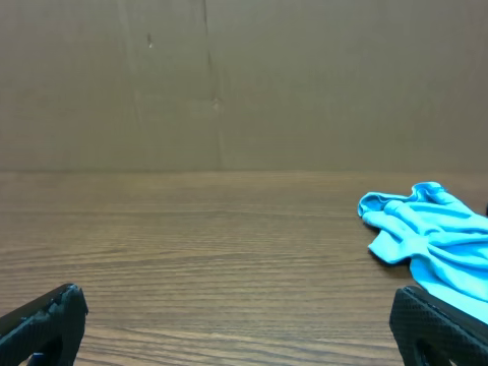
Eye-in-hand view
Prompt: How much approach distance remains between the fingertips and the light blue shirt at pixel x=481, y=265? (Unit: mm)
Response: 193 mm forward.

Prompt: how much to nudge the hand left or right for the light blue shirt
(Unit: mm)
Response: I'd say 242 mm to the right.

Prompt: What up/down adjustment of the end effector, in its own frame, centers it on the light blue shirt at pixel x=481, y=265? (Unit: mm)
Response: It's 141 mm down.

